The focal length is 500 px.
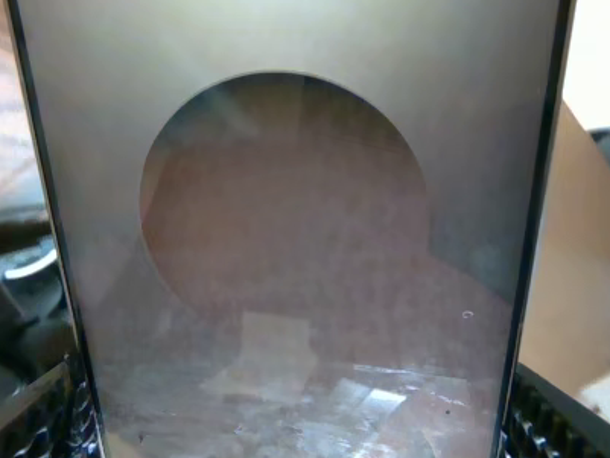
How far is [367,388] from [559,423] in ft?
0.11

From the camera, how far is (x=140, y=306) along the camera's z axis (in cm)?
8.9

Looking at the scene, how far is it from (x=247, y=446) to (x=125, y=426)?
0.02m

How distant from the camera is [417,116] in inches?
2.91

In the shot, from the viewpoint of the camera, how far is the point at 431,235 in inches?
3.17

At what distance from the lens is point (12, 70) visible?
269 millimetres

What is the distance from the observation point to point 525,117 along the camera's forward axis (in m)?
0.07

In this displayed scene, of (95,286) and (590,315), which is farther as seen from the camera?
(590,315)

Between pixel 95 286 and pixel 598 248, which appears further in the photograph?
pixel 598 248

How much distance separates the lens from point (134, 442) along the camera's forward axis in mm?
99

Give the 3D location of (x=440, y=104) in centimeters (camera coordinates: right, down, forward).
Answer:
(2.0, -1.9, 7.3)

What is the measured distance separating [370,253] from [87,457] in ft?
0.20

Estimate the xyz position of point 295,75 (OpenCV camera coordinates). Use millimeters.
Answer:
(-1, -23, 73)

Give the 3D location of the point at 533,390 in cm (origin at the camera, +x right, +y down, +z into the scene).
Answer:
(3.7, 2.6, 8.0)

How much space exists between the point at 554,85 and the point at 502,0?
1.5cm

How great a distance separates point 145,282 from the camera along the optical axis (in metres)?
0.09

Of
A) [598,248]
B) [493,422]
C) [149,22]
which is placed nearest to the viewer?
[149,22]

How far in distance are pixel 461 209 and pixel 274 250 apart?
31 millimetres

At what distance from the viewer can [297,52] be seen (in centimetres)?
7.1

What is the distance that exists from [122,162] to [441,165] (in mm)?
51

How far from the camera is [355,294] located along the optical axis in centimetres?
8.5

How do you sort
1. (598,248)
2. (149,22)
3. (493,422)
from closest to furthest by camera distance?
(149,22)
(493,422)
(598,248)
